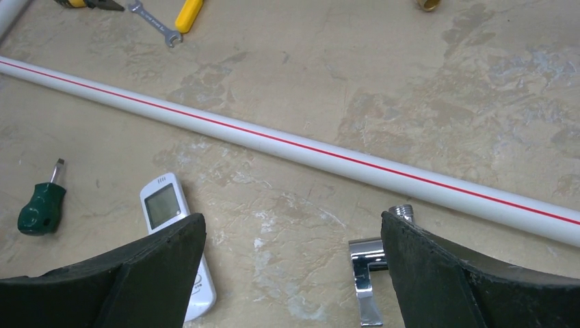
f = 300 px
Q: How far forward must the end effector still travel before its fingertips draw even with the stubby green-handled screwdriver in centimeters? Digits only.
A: 10.1
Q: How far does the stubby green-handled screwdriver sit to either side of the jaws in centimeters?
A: 28.2 to the left
